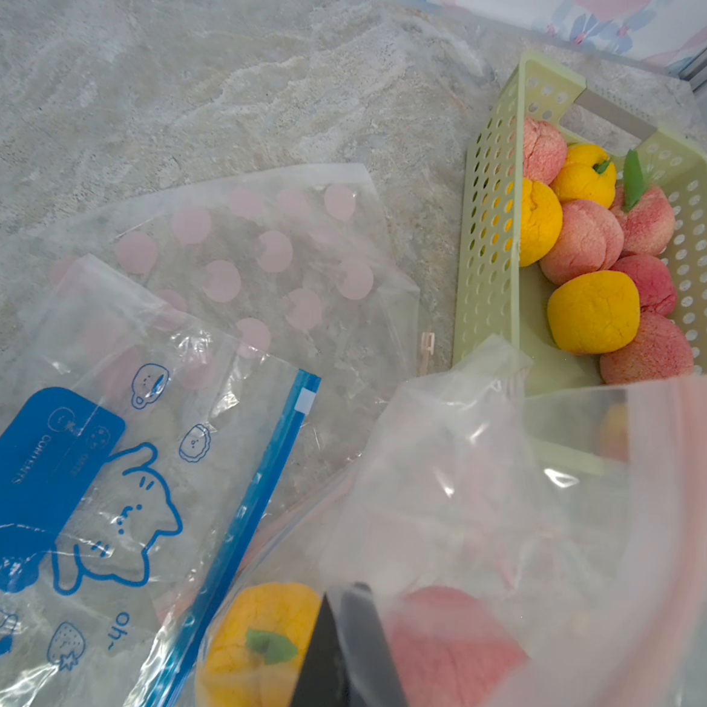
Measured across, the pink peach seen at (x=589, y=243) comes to five centimetres.
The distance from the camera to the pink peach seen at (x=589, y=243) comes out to thirty-three centimetres.
